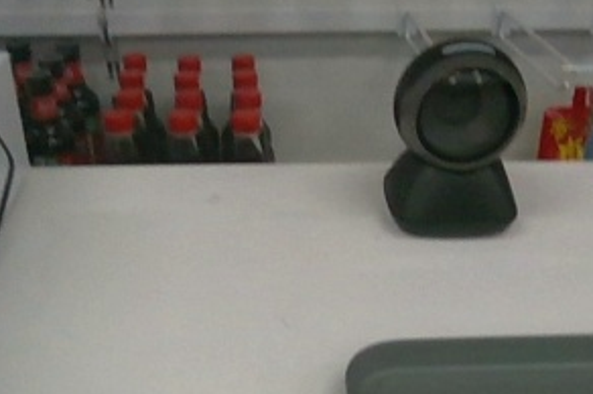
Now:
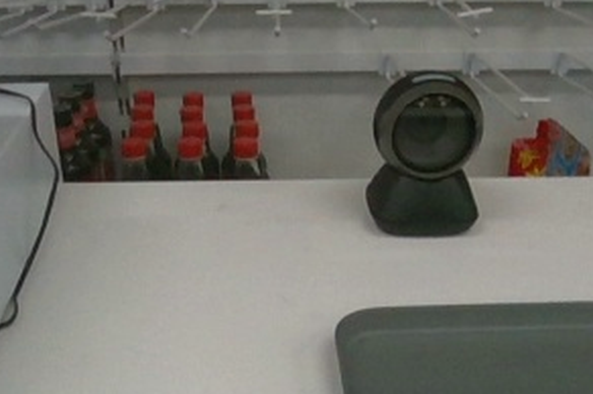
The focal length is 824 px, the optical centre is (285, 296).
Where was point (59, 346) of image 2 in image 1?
[9, 384]
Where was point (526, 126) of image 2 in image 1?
[563, 95]
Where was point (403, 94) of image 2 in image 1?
[430, 68]
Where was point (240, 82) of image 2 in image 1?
[242, 43]
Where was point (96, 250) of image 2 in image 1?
[63, 255]
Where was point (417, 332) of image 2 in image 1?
[446, 369]
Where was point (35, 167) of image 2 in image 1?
out of view
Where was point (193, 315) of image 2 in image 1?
[174, 343]
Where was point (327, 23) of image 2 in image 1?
out of view
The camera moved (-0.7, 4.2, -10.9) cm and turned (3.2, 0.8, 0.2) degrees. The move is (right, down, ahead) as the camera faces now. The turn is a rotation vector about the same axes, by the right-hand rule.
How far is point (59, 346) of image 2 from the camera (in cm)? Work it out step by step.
Same point in image 1: (9, 384)
Lens distortion: small
With the camera's turn undone = (9, 384) rotated by (-3.2, -0.8, -0.2) degrees = (-6, 432)
Parallax in y = 432 - 346 = 86 px
Pixels from centre = 432 - 296 = 136 px
Depth = (focal length · move down - pixels from centre · move ahead) / parallax = (824 · 4.2 - 136 · (-10.9)) / 86 = (3460.8 - (-1482.4)) / 86 = 4943.2 / 86 = 57.5 cm
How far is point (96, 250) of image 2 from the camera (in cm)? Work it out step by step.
Same point in image 1: (63, 255)
Lens distortion: small
With the camera's turn undone = (63, 255) rotated by (-3.2, -0.8, -0.2) degrees = (51, 302)
Parallax in y = 302 - 250 = 52 px
Pixels from centre = 302 - 296 = 6 px
Depth = (focal length · move down - pixels from centre · move ahead) / parallax = (824 · 4.2 - 6 · (-10.9)) / 52 = (3460.8 - (-65.4)) / 52 = 3526.2 / 52 = 67.8 cm
